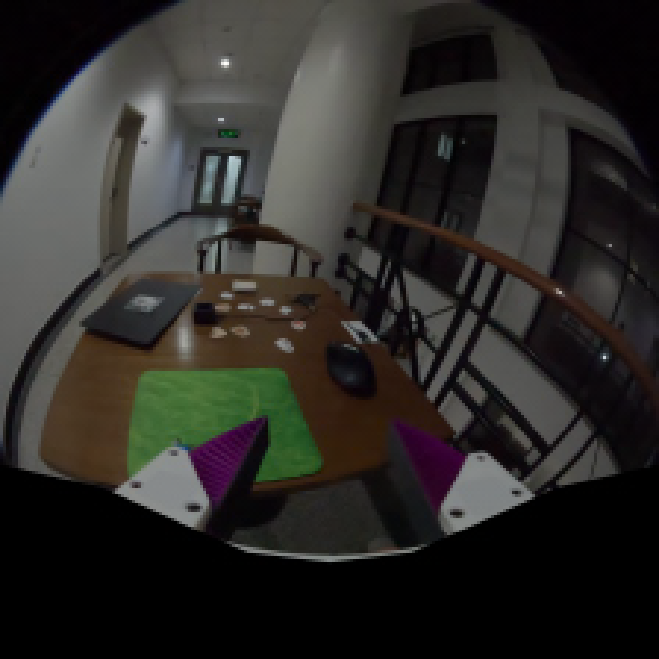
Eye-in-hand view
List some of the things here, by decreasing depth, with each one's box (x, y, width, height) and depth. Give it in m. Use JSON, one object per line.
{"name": "wooden chair", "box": [197, 224, 127, 53], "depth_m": 1.363}
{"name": "small white paper piece", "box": [341, 321, 39, 23], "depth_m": 0.621}
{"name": "small black box", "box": [194, 303, 24, 21], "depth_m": 0.499}
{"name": "black laptop", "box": [82, 279, 118, 68], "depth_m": 0.440}
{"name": "black computer mouse", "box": [327, 341, 50, 56], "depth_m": 0.426}
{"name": "green mat", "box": [127, 368, 194, 114], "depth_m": 0.315}

